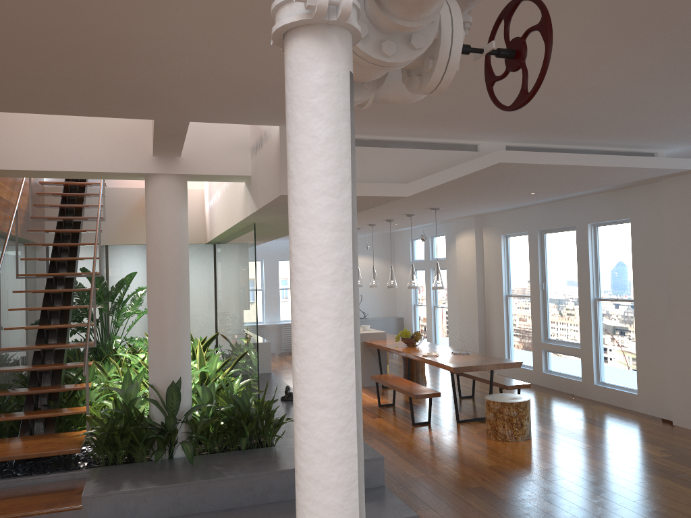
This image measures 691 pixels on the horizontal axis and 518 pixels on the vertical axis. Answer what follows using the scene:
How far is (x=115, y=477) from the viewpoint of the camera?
4.19 meters

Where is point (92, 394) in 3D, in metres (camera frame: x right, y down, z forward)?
(-2.38, 1.27, 5.62)

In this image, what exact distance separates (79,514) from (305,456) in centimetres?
366

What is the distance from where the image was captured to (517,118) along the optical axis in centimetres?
379

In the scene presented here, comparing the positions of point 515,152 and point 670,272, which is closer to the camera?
point 515,152

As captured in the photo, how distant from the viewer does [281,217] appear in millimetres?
5267

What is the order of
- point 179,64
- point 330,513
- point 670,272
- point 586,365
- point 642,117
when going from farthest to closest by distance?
point 586,365 → point 670,272 → point 642,117 → point 179,64 → point 330,513

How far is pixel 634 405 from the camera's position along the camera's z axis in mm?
7241

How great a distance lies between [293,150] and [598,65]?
96.9 inches

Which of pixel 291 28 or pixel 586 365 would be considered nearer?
pixel 291 28

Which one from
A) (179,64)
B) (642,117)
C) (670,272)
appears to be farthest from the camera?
(670,272)

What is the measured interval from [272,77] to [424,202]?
3.92m

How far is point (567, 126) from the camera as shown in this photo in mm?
4044

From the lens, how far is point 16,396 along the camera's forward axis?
5531mm

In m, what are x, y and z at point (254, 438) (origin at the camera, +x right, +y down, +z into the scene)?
(-0.74, 1.47, 4.88)

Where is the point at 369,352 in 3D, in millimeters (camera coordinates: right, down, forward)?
(373, 1456, 9325)

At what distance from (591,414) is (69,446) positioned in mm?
5681

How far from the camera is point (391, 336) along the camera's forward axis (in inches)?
388

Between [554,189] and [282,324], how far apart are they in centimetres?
891

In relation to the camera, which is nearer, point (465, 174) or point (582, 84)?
point (582, 84)

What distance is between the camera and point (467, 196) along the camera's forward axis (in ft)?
20.4

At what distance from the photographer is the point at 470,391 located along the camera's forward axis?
8.70m

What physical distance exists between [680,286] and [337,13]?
6.68 m
